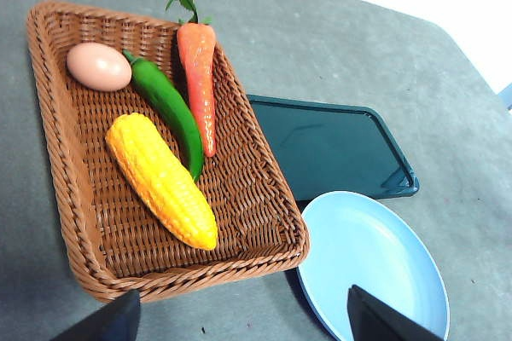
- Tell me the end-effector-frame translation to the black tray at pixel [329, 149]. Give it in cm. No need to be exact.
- 12cm right, 5cm down, 43cm forward.
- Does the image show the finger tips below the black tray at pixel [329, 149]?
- Yes.
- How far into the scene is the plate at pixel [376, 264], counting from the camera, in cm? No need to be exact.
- 46cm.
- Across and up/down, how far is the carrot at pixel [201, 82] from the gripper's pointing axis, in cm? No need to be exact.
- 5cm left, 5cm up.
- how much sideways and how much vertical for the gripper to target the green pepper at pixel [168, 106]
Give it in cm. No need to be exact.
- 8cm left, 3cm up.
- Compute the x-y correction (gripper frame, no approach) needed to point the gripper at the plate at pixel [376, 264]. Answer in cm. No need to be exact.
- 15cm right, 16cm down.
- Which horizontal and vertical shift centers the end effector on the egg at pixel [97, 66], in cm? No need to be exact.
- 14cm left, 7cm up.
